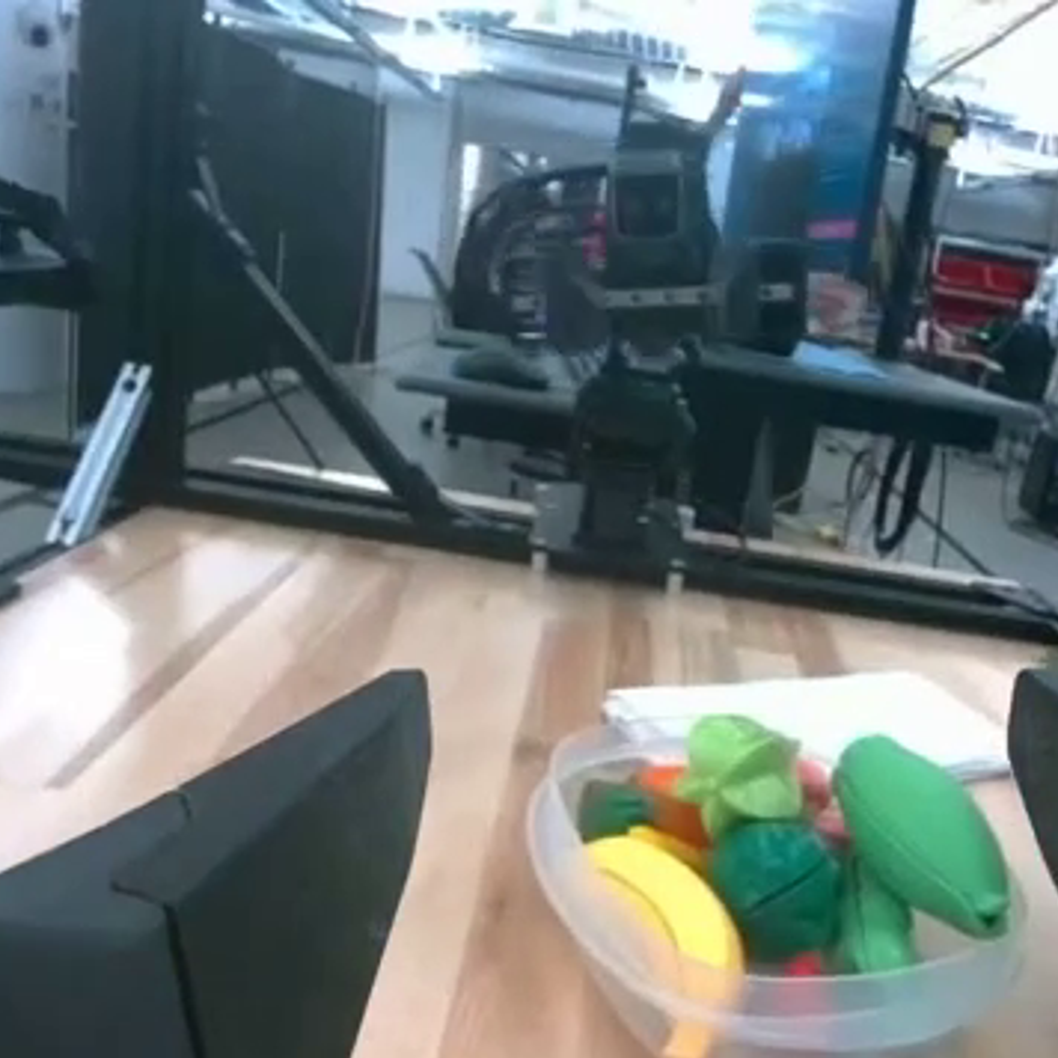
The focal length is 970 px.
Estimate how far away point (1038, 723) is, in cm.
10.1
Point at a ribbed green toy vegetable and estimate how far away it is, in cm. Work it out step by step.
Position in the image: (910, 812)
Endpoints: (843, 756), (1005, 918)
Span in pixels = sqrt((1005 - 843)**2 + (918 - 756)**2) = 229 px
Physical span ~ 8.2 cm
Distance from the camera = focal length * physical span / span in pixels = 970 * 8.2 / 229 = 34.7 cm
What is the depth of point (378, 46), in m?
4.057
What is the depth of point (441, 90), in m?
4.089
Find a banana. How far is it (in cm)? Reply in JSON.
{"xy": [661, 890], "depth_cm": 34.2}
